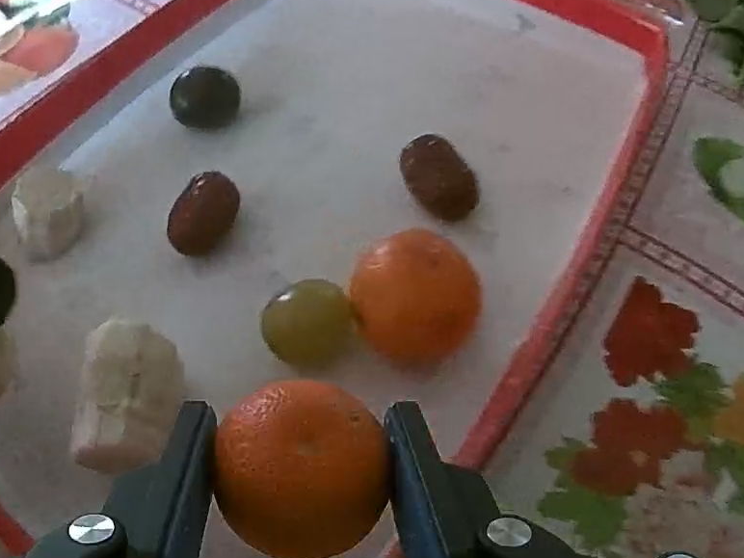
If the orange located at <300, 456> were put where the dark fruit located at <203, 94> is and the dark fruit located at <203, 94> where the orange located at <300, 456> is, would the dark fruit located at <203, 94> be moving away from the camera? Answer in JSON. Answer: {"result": "no"}
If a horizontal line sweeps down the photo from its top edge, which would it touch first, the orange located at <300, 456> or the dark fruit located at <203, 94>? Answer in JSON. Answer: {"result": "the dark fruit"}
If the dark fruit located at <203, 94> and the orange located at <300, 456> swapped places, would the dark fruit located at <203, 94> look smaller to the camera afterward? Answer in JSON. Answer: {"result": "no"}
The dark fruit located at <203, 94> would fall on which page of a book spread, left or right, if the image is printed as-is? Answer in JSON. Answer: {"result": "left"}
